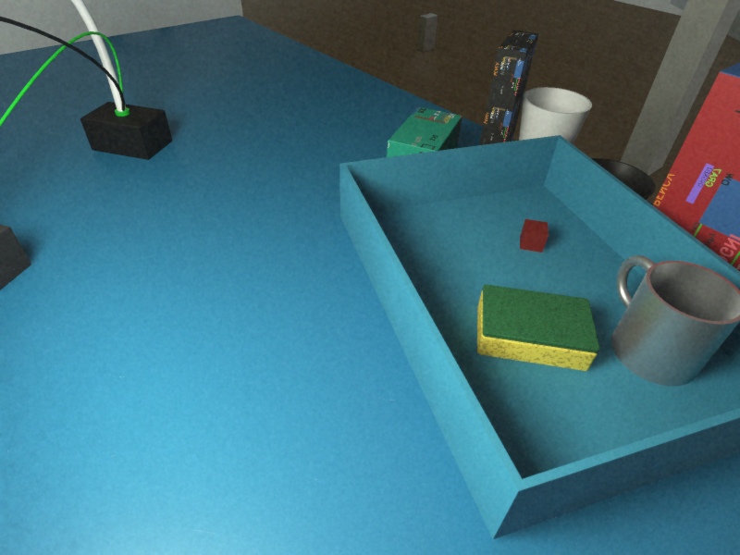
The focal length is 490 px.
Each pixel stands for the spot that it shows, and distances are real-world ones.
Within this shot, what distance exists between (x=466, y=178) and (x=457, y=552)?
1.448 ft

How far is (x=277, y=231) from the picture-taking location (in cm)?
58.7

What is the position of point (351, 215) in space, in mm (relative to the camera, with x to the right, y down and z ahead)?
(-21, -70, 555)

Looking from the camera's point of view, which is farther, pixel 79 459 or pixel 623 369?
pixel 623 369

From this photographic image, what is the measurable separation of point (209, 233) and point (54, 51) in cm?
78.3

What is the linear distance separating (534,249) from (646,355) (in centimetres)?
18.3

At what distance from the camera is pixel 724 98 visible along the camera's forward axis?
1.473 feet

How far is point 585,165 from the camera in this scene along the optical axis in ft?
1.954

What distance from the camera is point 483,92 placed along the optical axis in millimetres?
2691

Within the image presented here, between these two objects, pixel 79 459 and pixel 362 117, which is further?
pixel 362 117

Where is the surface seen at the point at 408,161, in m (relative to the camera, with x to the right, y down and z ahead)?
(0.046, -0.140, 0.585)

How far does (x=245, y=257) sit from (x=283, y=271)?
2.00 inches

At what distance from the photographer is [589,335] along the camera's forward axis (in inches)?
16.99

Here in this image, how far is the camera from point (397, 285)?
43.8 centimetres

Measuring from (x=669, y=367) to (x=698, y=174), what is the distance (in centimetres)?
21.1

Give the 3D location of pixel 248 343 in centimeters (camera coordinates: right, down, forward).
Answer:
(-11.5, 6.2, 45.7)

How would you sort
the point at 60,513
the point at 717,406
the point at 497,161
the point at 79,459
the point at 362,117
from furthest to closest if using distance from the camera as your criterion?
the point at 362,117 → the point at 497,161 → the point at 717,406 → the point at 79,459 → the point at 60,513

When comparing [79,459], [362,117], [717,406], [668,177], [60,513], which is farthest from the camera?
[362,117]

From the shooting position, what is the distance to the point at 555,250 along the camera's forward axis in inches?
22.57

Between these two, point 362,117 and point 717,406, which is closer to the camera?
point 717,406

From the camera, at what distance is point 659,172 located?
6.854 ft

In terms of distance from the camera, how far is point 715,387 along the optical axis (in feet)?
1.423

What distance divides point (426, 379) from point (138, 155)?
1.803 ft
